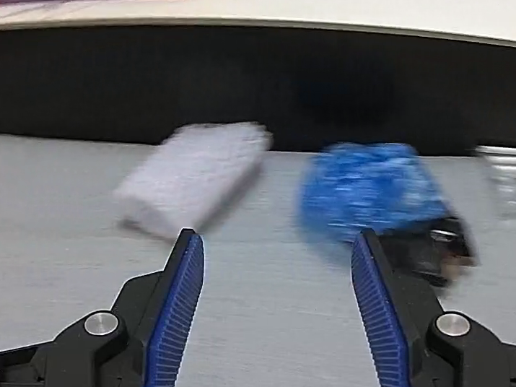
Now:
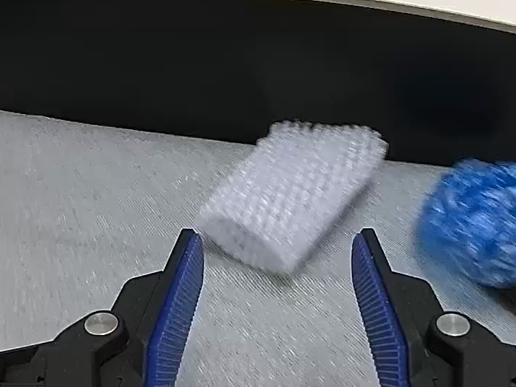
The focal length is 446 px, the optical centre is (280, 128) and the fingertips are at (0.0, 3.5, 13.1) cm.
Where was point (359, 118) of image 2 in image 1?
[254, 116]
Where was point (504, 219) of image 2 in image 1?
[367, 188]
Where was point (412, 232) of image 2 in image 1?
[292, 206]
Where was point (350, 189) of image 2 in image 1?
[235, 172]
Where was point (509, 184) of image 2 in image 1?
[375, 160]
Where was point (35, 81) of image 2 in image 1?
out of view
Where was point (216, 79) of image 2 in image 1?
[133, 94]
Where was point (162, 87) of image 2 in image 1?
[92, 103]
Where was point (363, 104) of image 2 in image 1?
[263, 104]
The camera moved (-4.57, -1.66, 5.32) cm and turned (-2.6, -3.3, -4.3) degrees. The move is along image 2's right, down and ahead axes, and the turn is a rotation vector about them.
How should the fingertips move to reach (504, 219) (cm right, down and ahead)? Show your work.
Same point in image 1: (367, 188)
Lens distortion: too large to triangulate
Depth ≈ 18.5 cm
Right of the camera ≈ 10.4 cm
Down from the camera ≈ 4.2 cm
From the fingertips = (right, down, depth) − fingertips = (10.4, 4.2, 18.5) − (0.0, 3.5, 13.1) = (10.4, 0.7, 5.4) cm
Between the fingers? no
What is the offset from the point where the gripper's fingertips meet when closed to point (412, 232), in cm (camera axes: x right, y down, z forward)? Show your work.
Same point in image 1: (292, 206)
Lens distortion: small
Without the rotation = (292, 206) rotated by (2.6, 3.3, 4.3) degrees = (312, 187)
Parallax in x = 312 − 412 = -100 px
Pixels from centre = 312 − 280 = 32 px
Depth = (focal length × move right − pixels from centre × move ahead) / parallax = (446 × (-4.57) − 32 × 5.32) / (-100) = (-2038.22 − 170.24) / (-100) = -2208.46 / (-100) = 22.1 cm
Right of the camera ≈ 6.9 cm
Down from the camera ≈ 5.4 cm
From the fingertips = (right, down, depth) − fingertips = (6.9, 5.4, 22.1) − (0.0, 3.5, 13.1) = (6.9, 1.9, 9.0) cm
Between the fingers? no
